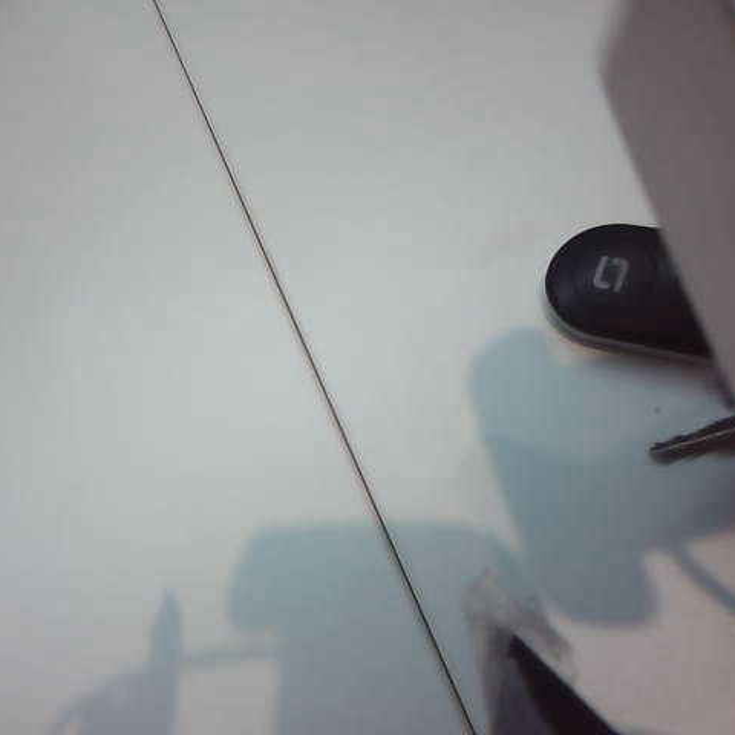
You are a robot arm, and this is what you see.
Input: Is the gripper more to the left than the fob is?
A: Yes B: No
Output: A: Yes
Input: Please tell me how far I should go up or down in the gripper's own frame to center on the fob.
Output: up by 0.006 metres
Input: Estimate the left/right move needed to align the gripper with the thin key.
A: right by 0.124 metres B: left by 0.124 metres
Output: A: right by 0.124 metres
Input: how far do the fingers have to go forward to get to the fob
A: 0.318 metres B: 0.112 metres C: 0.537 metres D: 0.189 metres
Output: B: 0.112 metres
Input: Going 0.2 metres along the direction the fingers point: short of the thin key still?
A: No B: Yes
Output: A: No
